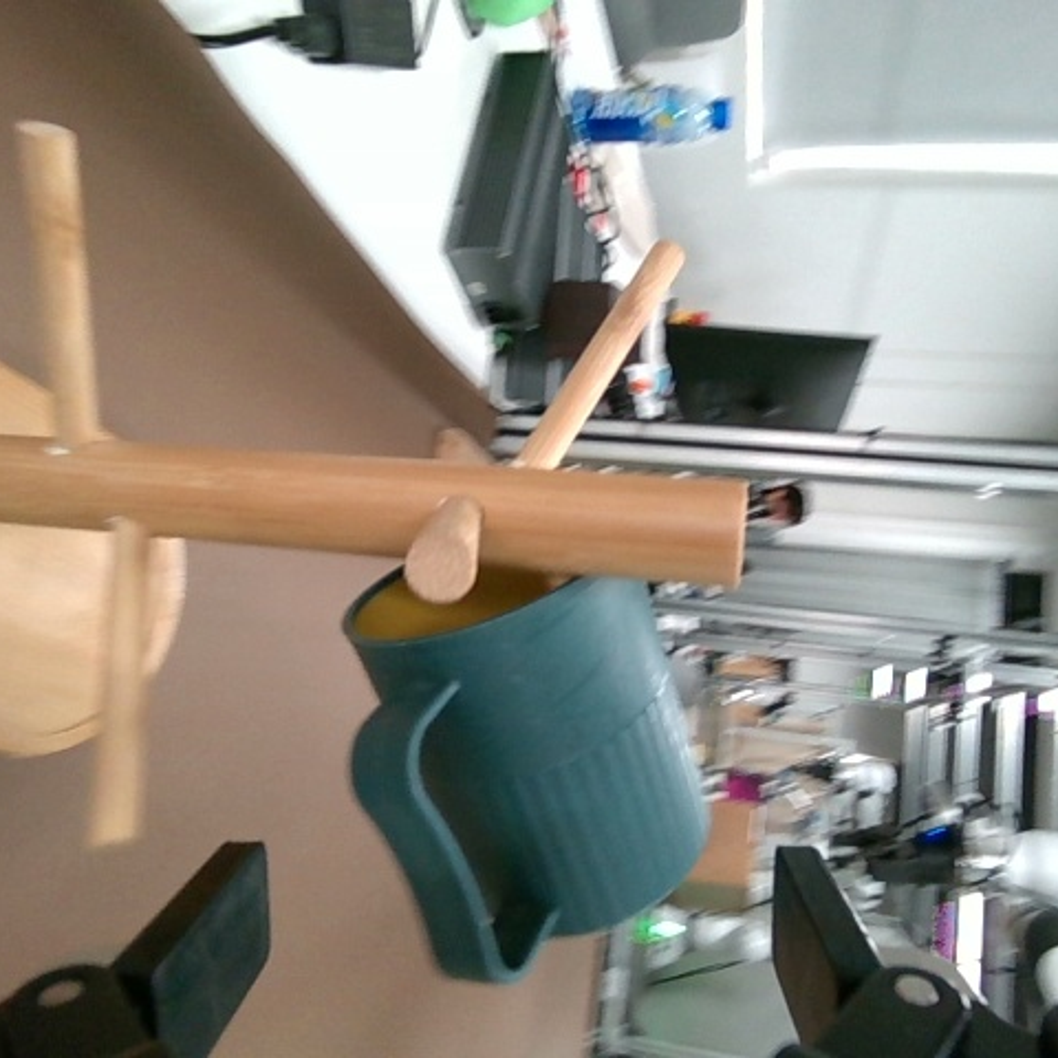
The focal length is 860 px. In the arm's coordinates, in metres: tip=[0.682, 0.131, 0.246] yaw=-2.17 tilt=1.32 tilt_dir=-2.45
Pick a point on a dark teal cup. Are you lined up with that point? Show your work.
Dark teal cup: pixel (525, 776)
Where the gripper would land if lowered vertically: (106, 787)
Error right in the image ≈ 0.040 m
Error up in the image ≈ -0.012 m
Image right, in the arm's axes = (cos(yaw), sin(yaw)) = (cos(-2.17), sin(-2.17)) = (-0.564, -0.826)
Image up, in the arm's axes = (-sin(yaw), cos(yaw)) = (0.826, -0.564)
Move = error right * image right + error up * image up = 0.040 * (-0.564, -0.826) + (-0.012) * (0.826, -0.564) = (-0.032, -0.026) m
New position = tip + move = (0.682, 0.131) + (-0.032, -0.026) = (0.650, 0.105) m
Length of the move = sqrt((-0.032)^2 + (-0.026)^2) = 0.041 m
Lined up (within 0.02 m)? 0.041 >= 0.02, so no
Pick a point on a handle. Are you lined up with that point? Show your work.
Handle: pixel (477, 948)
Where the gripper would land if lowered vertically: (106, 787)
Error right in the image ≈ 0.012 m
Error up in the image ≈ -0.038 m
Image right, in the arm's axes = (cos(yaw), sin(yaw)) = (cos(-2.17), sin(-2.17)) = (-0.564, -0.826)
Image up, in the arm's axes = (-sin(yaw), cos(yaw)) = (0.826, -0.564)
Move = error right * image right + error up * image up = 0.012 * (-0.564, -0.826) + (-0.038) * (0.826, -0.564) = (-0.038, 0.012) m
New position = tip + move = (0.682, 0.131) + (-0.038, 0.012) = (0.644, 0.143) m
Length of the move = sqrt((-0.038)^2 + 0.012^2) = 0.040 m
Lined up (within 0.02 m)? 0.040 >= 0.02, so no
